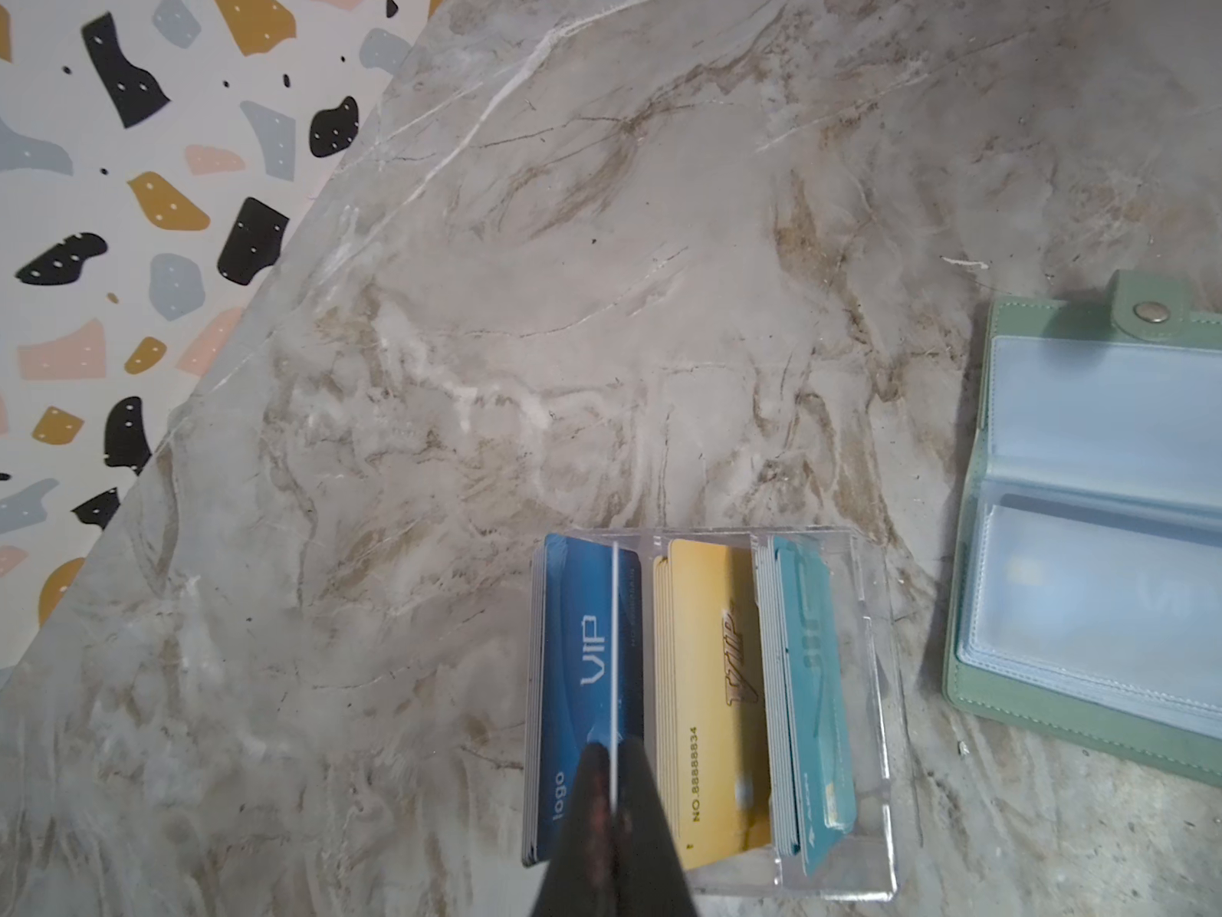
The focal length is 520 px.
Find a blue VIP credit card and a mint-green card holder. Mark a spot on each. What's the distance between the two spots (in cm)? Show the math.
Blue VIP credit card: pixel (822, 736), depth ≈ 17.1 cm
Mint-green card holder: pixel (1138, 608), depth ≈ 17.7 cm
Difference across the image ≈ 11.7 cm
Depth difference = 17.7 − 17.1 = 0.6 cm
Total distance = √(difference across the image² + depth difference²) = √(11.7² + 0.6²) = 11.7 cm
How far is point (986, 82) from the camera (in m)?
0.251
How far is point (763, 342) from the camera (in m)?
0.249
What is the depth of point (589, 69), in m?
0.325
